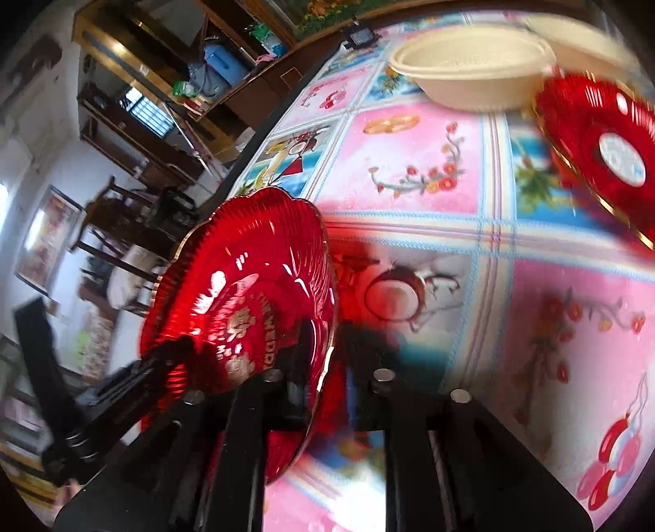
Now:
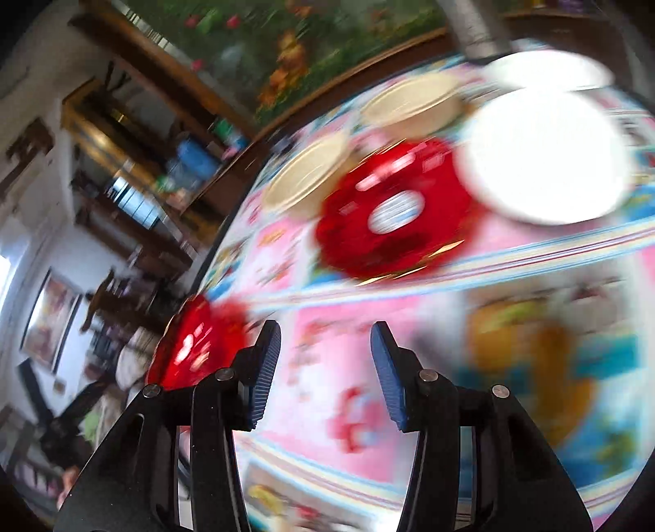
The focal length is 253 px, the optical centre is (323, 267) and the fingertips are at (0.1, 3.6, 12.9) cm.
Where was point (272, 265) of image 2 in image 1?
[407, 167]
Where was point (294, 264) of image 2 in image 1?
[468, 173]
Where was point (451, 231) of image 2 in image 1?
out of view
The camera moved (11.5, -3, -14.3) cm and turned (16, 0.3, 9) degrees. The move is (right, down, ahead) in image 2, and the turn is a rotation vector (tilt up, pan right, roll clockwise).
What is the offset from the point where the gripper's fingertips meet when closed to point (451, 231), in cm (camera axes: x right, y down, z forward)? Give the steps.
Same point in image 1: out of view, so can't triangulate
Depth by eye ≈ 17.3 cm
Right of the camera ≈ 9.7 cm
Down from the camera ≈ -2.7 cm
Offset = (right, down, depth) − fingertips = (9.7, -2.7, 17.3) − (0.1, 3.6, 12.9) = (9.6, -6.3, 4.4) cm
Between the fingers? no
